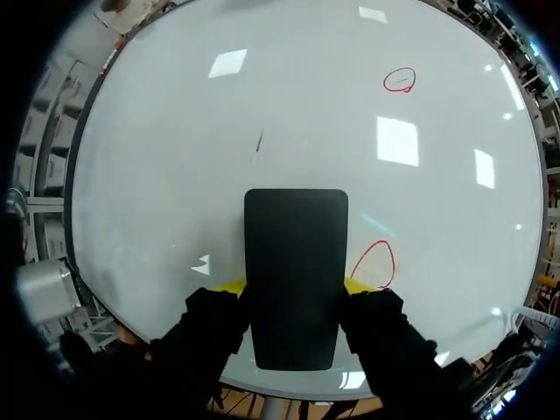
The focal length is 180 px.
(1) how much farther is the short dark stroke at column 260, row 140 compared to the eraser at column 296, row 270
Tell me briefly.
Solution: The short dark stroke at column 260, row 140 sits 0.034 metres further back.
